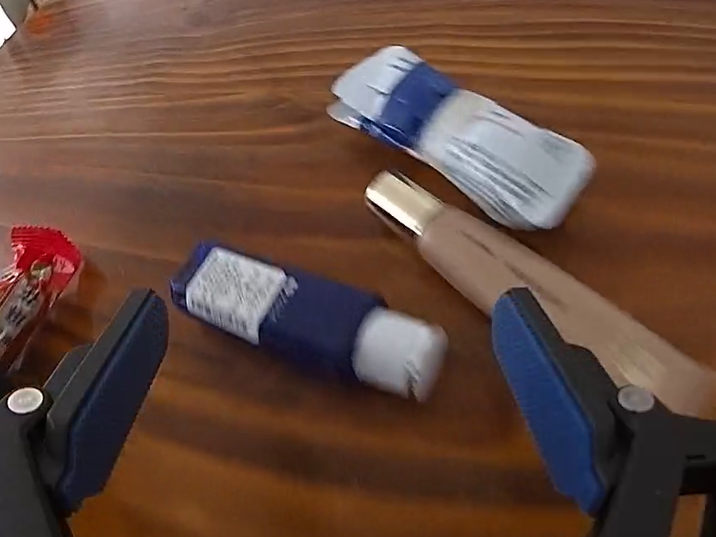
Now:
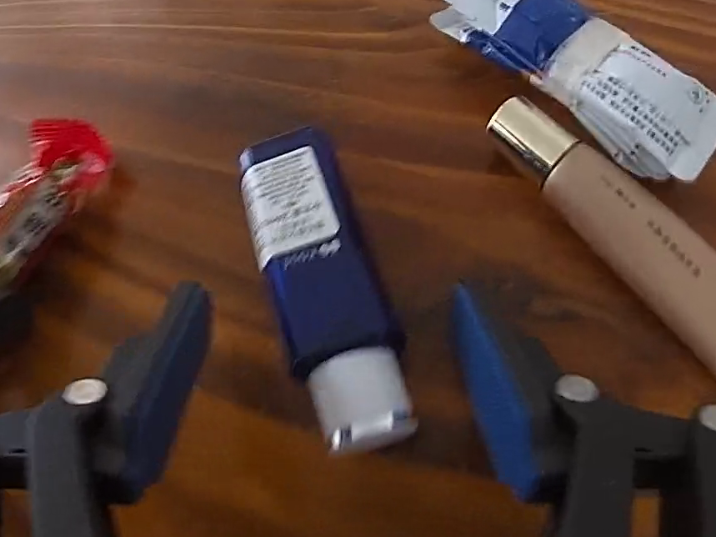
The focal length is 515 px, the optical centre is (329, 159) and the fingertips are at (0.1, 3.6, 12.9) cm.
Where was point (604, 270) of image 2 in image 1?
[478, 314]
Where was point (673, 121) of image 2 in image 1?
[527, 174]
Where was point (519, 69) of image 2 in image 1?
[401, 146]
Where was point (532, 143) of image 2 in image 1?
[404, 210]
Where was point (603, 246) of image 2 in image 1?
[472, 293]
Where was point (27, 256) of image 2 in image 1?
[9, 342]
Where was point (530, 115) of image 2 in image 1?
[402, 186]
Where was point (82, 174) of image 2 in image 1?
[55, 274]
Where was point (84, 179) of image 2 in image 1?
[57, 278]
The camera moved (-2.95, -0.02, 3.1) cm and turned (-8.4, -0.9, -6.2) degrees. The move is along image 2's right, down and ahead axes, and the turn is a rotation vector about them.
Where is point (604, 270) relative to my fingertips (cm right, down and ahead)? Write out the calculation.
Same point in image 1: (478, 314)
Lens distortion: too large to triangulate
Depth ≈ 12.2 cm
Right of the camera ≈ 7.4 cm
Down from the camera ≈ 3.0 cm
Offset = (right, down, depth) - fingertips = (7.4, 3.0, 12.2) - (0.1, 3.6, 12.9) = (7.3, -0.6, -0.7) cm
Between the fingers? no
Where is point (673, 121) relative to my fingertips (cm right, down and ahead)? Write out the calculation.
Same point in image 1: (527, 174)
Lens distortion: too large to triangulate
Depth ≈ 11.5 cm
Right of the camera ≈ 9.2 cm
Down from the camera ≈ -1.0 cm
Offset = (right, down, depth) - fingertips = (9.2, -1.0, 11.5) - (0.1, 3.6, 12.9) = (9.1, -4.6, -1.4) cm
Between the fingers? no
